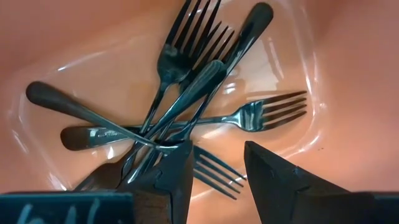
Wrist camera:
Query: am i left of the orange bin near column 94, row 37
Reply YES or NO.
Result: NO
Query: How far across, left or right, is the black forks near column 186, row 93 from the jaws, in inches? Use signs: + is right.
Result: -0.8
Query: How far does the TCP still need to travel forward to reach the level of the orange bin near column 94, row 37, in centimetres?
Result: 5.3
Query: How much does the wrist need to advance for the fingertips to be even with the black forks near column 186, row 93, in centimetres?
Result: 5.5
